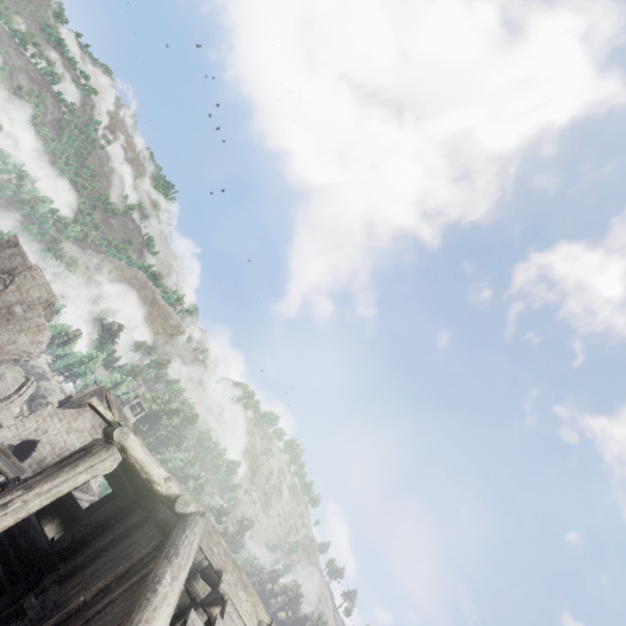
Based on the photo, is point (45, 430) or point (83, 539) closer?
point (83, 539)

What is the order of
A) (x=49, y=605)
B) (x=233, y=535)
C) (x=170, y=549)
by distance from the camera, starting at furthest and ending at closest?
(x=233, y=535)
(x=49, y=605)
(x=170, y=549)

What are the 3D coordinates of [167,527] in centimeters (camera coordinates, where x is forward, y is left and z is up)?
(956, 298, -439)

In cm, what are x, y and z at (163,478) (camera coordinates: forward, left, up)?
(944, 304, -335)

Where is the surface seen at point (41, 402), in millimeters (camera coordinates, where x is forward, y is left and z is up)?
(70277, 40879, -13364)

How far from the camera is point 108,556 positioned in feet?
33.2

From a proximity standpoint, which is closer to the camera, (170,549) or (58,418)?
(170,549)

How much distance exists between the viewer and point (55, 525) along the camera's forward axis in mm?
14034

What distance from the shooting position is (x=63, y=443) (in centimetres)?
3525

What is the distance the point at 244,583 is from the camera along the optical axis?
31.1 feet

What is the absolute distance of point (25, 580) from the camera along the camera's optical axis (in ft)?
36.8

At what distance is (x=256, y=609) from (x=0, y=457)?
74.6ft

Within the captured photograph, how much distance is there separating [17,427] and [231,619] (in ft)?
107

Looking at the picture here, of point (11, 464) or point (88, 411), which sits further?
point (88, 411)

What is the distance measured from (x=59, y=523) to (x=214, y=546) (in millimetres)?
7497

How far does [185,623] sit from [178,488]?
2729mm

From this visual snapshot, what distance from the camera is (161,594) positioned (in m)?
6.98

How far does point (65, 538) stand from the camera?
12.3 meters

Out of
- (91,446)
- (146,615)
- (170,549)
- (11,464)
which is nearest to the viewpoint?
(146,615)

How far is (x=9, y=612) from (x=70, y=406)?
34.5m

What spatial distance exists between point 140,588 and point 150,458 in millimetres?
2383

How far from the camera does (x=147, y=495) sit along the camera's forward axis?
43.3ft

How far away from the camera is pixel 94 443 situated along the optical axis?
10923 mm
